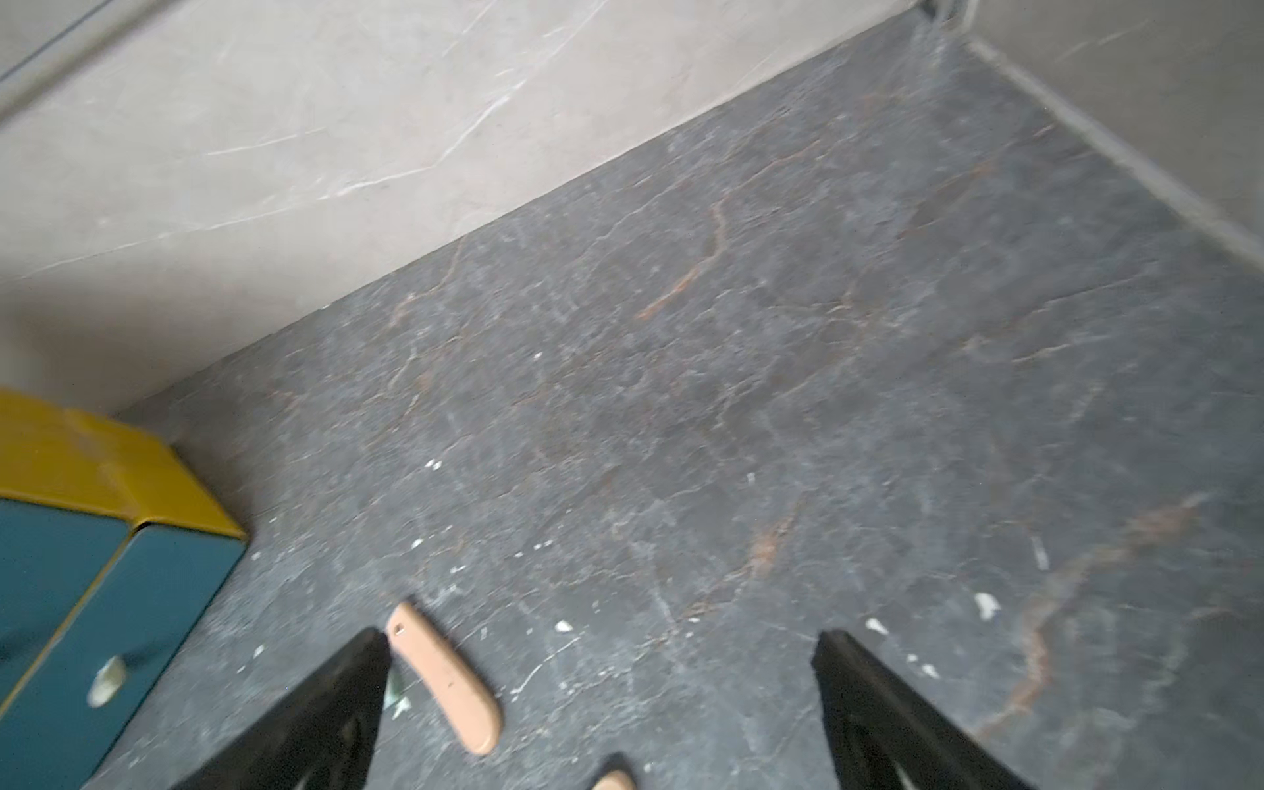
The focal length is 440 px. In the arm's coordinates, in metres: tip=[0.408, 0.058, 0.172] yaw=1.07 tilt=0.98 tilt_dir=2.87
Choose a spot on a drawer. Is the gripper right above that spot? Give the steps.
Drawer: at (133, 621)
Where the gripper would land: (706, 648)
Error right in the image ≈ -0.370 m
Error up in the image ≈ 0.010 m
Image right, in the arm's axes = (cos(yaw), sin(yaw)) = (cos(1.07), sin(1.07)) = (0.480, 0.877)
Image up, in the arm's axes = (-sin(yaw), cos(yaw)) = (-0.877, 0.480)
Move = error right * image right + error up * image up = -0.370 * (0.480, 0.877) + 0.010 * (-0.877, 0.480) = (-0.186, -0.320) m
Goal = tip + move = (0.408, 0.058) + (-0.186, -0.320) = (0.222, -0.262) m
Distance to move = sqrt((-0.186)^2 + (-0.320)^2) = 0.370 m
Lined up (within 0.02 m)? 0.370 >= 0.02, so no
